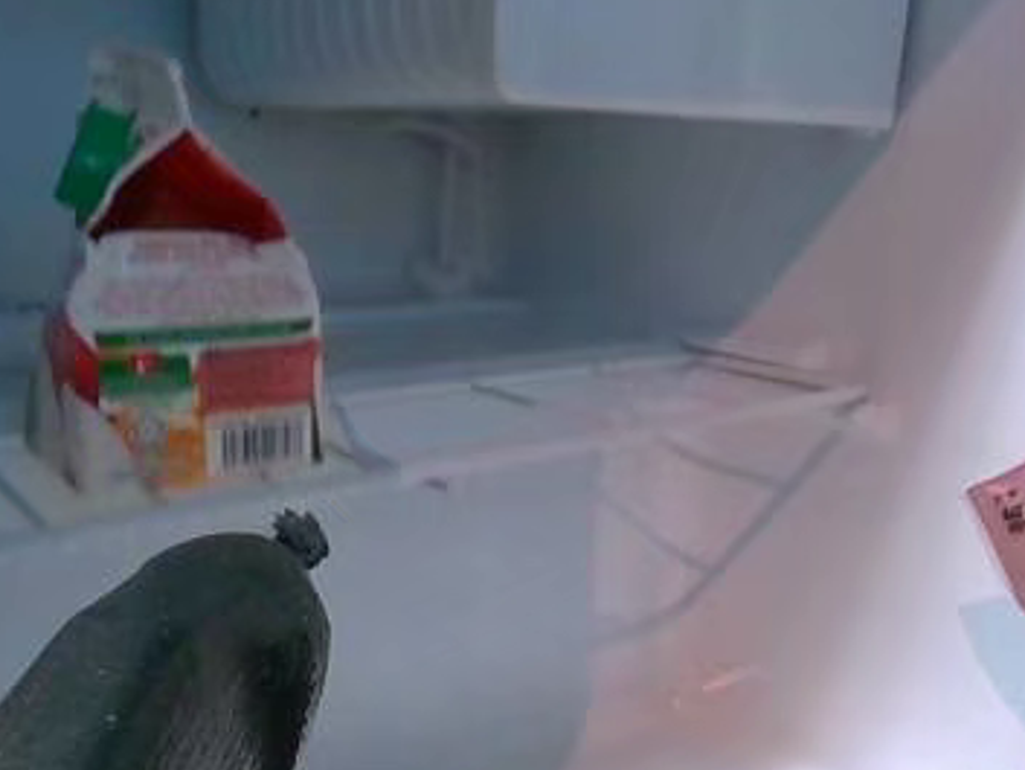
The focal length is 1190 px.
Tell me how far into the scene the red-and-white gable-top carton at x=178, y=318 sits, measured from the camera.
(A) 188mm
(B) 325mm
(B)
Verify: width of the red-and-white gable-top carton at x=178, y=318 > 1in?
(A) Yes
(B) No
(A)
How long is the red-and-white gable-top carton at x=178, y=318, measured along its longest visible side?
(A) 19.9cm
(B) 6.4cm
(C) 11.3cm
(C)
